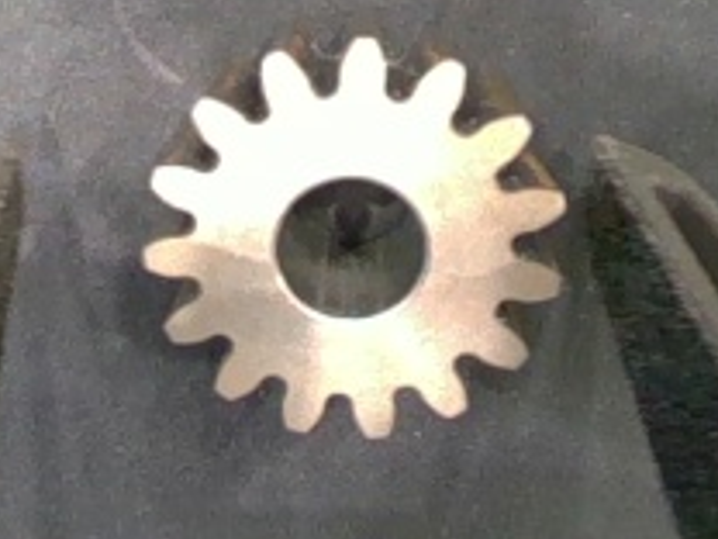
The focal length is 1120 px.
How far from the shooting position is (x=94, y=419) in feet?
0.48

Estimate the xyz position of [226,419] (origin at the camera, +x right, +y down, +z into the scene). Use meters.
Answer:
(-0.018, 0.020, 0.146)

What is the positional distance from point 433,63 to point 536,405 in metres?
0.05

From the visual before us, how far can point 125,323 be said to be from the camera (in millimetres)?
141

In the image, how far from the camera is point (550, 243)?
0.14 metres

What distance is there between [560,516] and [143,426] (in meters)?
0.06

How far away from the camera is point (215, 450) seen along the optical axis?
0.15 metres

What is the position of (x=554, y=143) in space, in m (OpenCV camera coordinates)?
(0.022, -0.015, 0.134)

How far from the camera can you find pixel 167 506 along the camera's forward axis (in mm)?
151

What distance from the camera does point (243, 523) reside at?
0.496ft

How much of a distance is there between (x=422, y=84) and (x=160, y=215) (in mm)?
40

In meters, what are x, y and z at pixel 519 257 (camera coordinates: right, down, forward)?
(0.016, -0.001, 0.119)

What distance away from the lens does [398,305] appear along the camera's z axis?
0.12 m

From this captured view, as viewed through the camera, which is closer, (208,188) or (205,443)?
(208,188)

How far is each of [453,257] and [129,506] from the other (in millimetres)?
62

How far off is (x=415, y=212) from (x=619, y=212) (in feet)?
0.06

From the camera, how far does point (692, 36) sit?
0.426 feet

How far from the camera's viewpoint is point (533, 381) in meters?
0.14

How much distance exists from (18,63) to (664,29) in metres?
0.07
